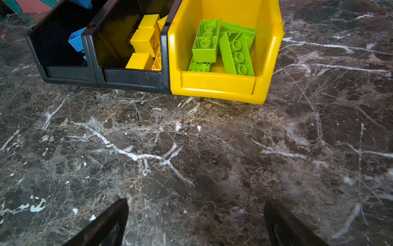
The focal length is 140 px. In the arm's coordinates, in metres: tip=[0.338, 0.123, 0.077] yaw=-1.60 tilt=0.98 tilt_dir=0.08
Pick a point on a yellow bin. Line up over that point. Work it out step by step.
Yellow bin: at (217, 85)
Spot straight below the gripper: (202, 207)
Error right in the picture: about 0.025 m
Error up in the picture: about 0.123 m
Picture right, in the arm's axes = (cos(yaw), sin(yaw)) = (cos(-1.60), sin(-1.60)) = (-0.029, -1.000)
Picture up, in the arm's axes = (-sin(yaw), cos(yaw)) = (1.000, -0.029)
Move = error right * picture right + error up * picture up = 0.025 * (-0.029, -1.000) + 0.123 * (1.000, -0.029) = (0.122, -0.029) m
Goal = tip + move = (0.338, 0.123) + (0.122, -0.029) = (0.460, 0.094) m
Distance to move = sqrt(0.122^2 + (-0.029)^2) = 0.125 m
Lined up to begin with (within 0.02 m)? 0.125 >= 0.02, so no
